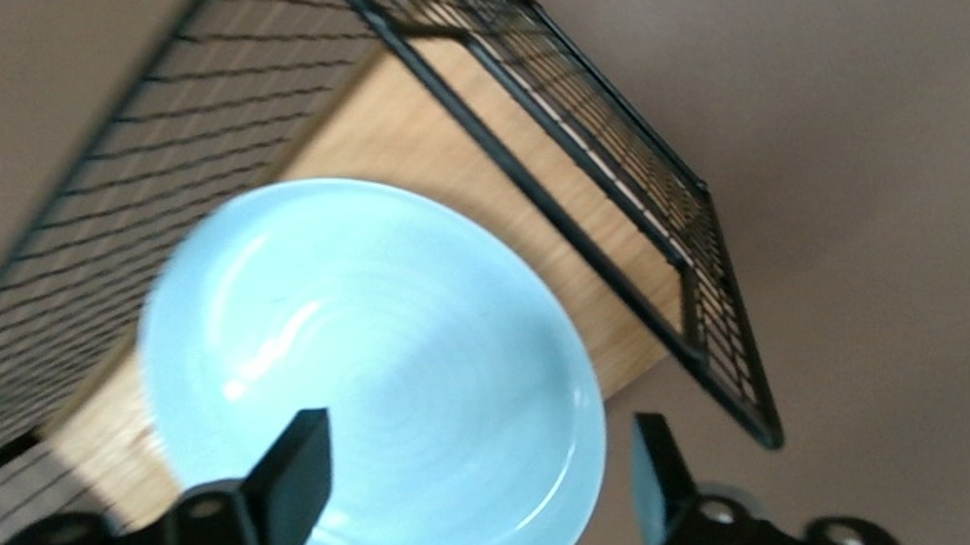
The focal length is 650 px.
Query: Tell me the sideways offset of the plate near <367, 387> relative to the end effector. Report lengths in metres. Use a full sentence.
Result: Seen from the wrist camera, the plate near <367, 387> is offset from the fingertips by 0.051 m to the left.
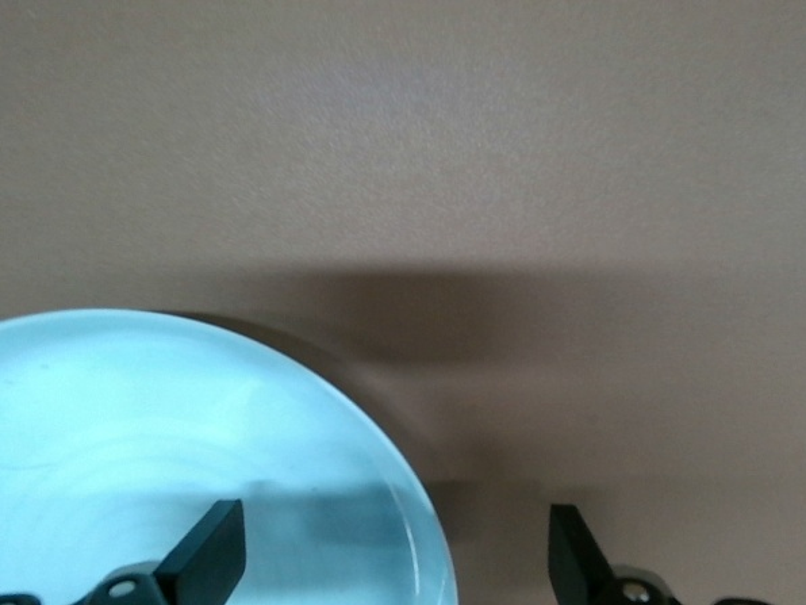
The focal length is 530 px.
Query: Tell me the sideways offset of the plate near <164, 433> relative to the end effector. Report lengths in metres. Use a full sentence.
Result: Seen from the wrist camera, the plate near <164, 433> is offset from the fingertips by 0.071 m to the left.
